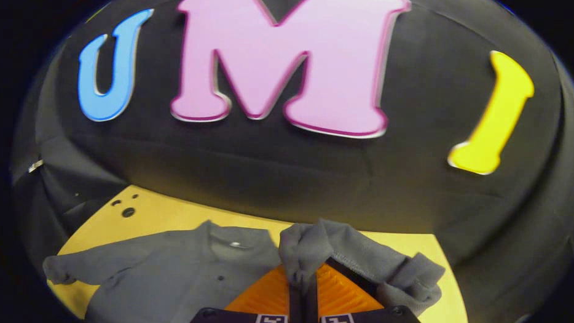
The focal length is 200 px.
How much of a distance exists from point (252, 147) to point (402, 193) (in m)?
0.33

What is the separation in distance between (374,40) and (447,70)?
125 millimetres

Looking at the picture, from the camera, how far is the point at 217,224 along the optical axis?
1.564 feet

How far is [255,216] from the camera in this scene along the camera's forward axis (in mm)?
533

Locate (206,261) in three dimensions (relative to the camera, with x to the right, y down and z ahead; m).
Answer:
(-0.188, 0.251, 0.368)

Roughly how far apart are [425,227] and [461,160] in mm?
283

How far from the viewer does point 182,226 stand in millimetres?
474

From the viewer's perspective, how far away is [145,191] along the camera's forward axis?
1.994 ft

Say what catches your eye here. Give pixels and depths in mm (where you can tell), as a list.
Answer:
- shirt (163, 282): 275 mm
- sleeve (335, 246)
- worktop (448, 319)

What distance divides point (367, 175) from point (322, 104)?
0.588 feet

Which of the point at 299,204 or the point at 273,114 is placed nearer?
the point at 273,114

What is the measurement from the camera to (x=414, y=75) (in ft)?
0.71

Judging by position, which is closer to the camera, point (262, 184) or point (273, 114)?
point (273, 114)

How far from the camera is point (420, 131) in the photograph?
271mm

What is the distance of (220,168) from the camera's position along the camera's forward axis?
0.40 meters

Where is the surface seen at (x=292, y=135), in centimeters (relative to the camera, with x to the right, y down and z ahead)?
(0.8, -4.9, 32.3)

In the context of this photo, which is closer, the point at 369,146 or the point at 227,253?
the point at 369,146

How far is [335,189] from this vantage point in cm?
39.6
